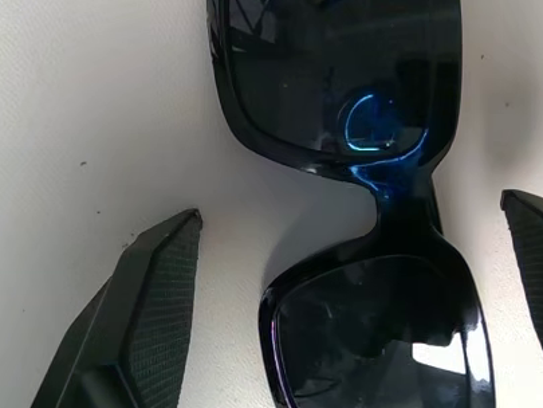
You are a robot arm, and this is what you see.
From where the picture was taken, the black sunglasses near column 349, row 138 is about 4.4 inches away.
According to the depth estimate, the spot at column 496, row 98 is 5.1 inches from the camera.
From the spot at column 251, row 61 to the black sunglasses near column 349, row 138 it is 1.1 inches.
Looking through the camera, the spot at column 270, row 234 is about 5.1 inches away.
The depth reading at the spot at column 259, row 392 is 5.3 inches.
